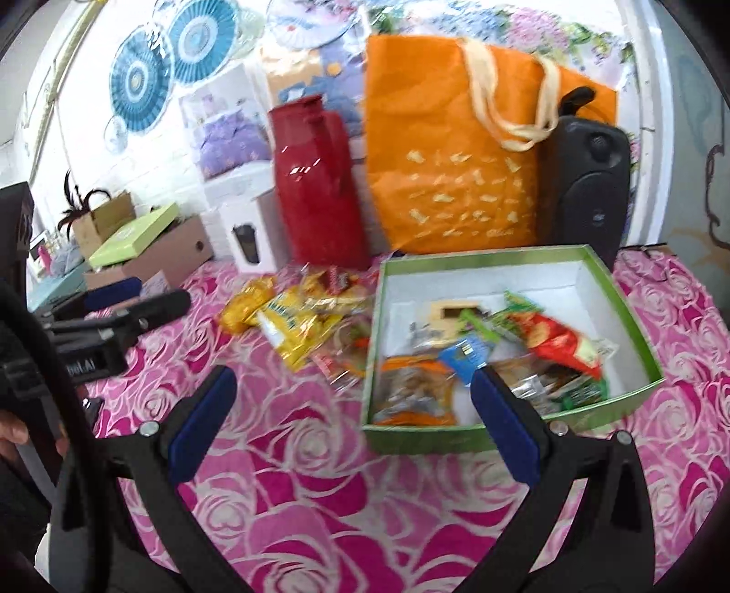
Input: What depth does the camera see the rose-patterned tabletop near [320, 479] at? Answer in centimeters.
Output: about 20.2 centimeters
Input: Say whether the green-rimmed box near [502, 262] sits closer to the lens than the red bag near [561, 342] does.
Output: no
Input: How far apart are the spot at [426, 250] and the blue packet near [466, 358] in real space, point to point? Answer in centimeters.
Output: about 21.3 centimeters
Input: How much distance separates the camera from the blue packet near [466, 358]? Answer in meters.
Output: about 0.221 meters
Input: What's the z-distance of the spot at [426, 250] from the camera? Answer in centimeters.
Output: about 40.0 centimeters
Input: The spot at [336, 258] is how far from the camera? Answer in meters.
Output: about 0.442 meters
